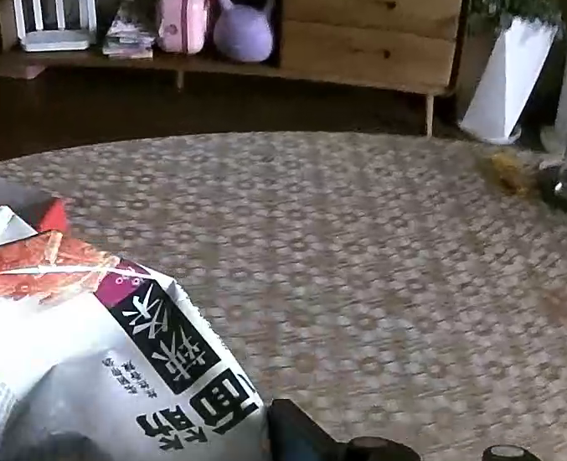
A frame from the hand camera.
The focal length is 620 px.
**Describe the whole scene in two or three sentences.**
A white package with dark Chinese lettering and a food picture fills the lower left, in front of a surface covered in a brown and grey repeating pattern. Behind it, a low wooden cabinet with drawers holds a pink item and a rounded purple one. A plant in a tall white pot stands at the upper right, and dark gripper parts show along the bottom edge.

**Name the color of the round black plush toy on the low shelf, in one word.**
Purple

**Give me the depth of the white pack at <105, 356>. Report lengths in millimetres. A rough figure will do. Just the number.**
134

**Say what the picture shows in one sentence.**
A printed food package is seen close up over a patterned surface, with a wooden cabinet and a potted plant in the background.

**how far away is the spot at pixel <36, 76> from the camera in this shot
Report lengths in millimetres. A rough figure will do. Just the number.**
1970

